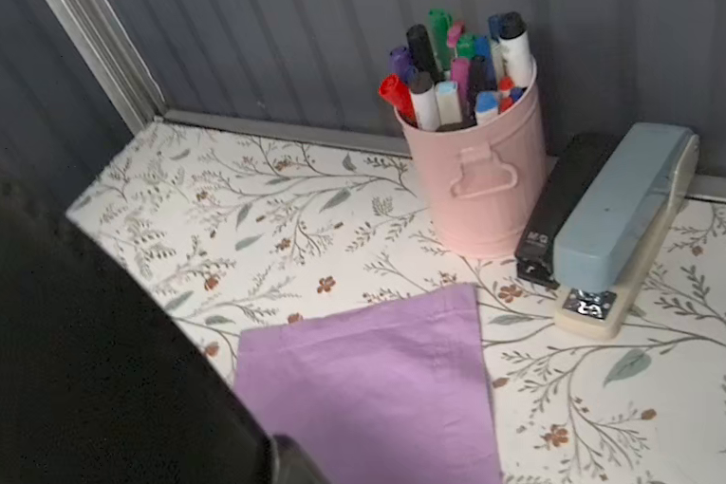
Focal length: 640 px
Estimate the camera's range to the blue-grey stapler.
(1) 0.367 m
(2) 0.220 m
1
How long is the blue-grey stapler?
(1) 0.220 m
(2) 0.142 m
2
